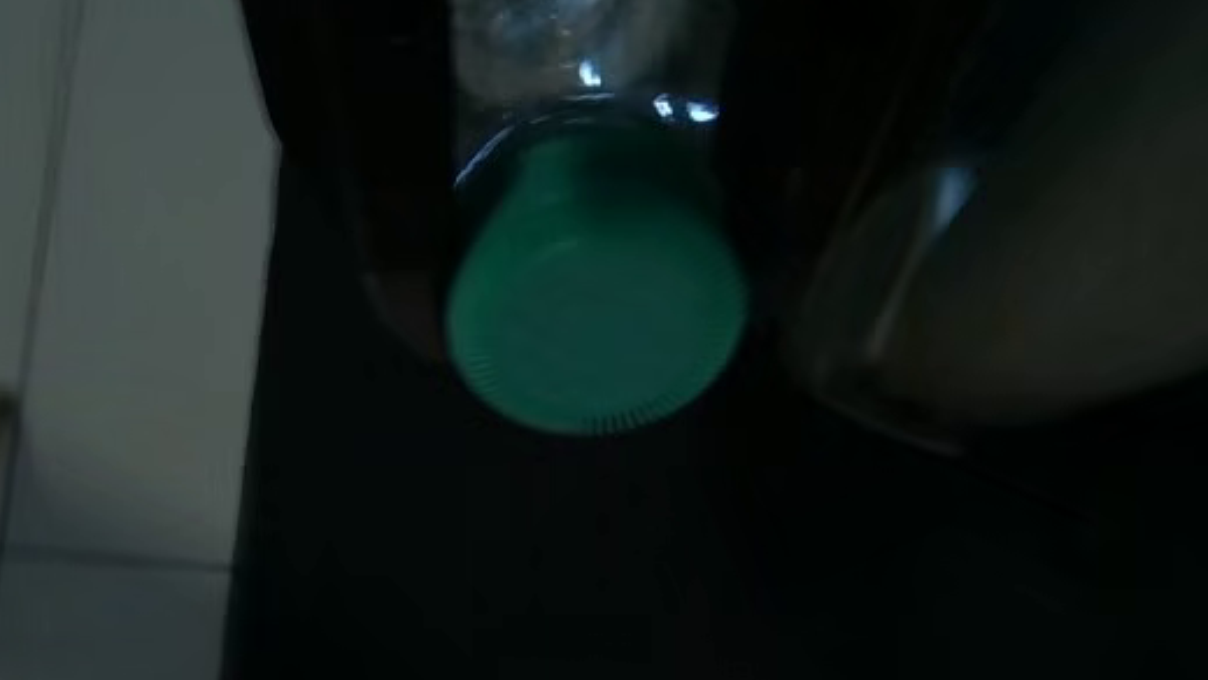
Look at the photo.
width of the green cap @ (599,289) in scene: 25 mm.
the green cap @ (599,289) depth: 82 mm.
